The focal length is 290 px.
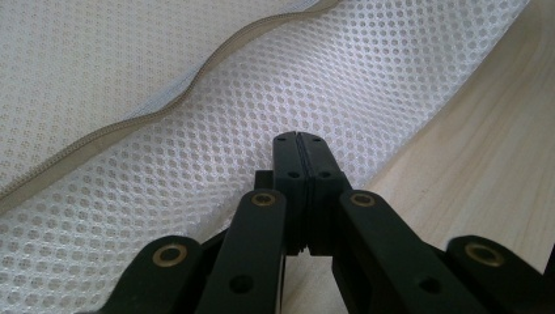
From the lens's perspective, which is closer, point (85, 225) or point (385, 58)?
point (85, 225)

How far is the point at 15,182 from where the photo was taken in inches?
3.82

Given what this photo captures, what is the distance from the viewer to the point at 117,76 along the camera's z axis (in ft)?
0.38

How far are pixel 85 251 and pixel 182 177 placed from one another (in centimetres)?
3.4

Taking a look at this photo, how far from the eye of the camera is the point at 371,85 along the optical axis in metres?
0.13

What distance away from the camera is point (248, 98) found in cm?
11.5

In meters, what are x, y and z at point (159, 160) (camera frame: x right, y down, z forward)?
(-0.039, 0.001, 0.094)

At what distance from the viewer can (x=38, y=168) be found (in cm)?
10.1

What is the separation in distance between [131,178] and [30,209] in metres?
0.03

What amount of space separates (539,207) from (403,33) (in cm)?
10.2

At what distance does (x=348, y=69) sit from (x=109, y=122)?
10.6cm

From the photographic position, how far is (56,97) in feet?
0.36

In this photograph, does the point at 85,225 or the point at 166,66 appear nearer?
the point at 85,225

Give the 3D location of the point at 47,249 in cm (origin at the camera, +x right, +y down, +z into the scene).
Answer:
(-6.6, 2.6, 8.0)

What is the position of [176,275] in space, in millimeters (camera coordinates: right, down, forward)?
(-19, 22, 53)

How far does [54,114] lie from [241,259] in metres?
0.10

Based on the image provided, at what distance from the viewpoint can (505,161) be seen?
0.441 feet

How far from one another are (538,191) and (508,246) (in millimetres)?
34

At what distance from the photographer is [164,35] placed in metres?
0.13

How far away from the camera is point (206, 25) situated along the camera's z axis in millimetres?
131

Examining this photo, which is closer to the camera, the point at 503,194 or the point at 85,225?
the point at 85,225
